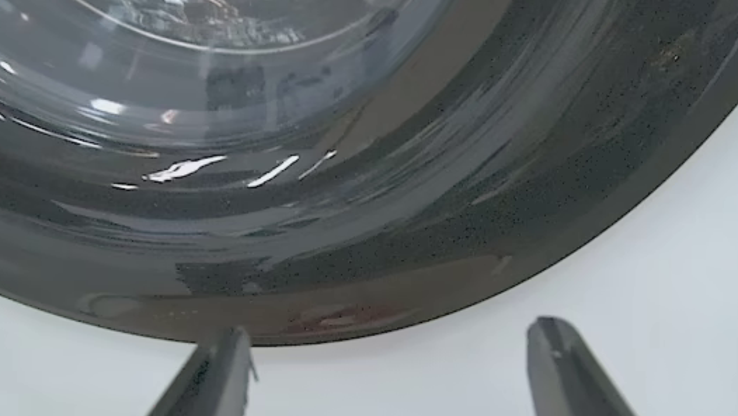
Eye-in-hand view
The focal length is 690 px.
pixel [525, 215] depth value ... 28.8 centimetres
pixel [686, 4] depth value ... 22.8 centimetres
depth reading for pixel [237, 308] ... 35.7 centimetres
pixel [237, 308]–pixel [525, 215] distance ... 15.8 centimetres
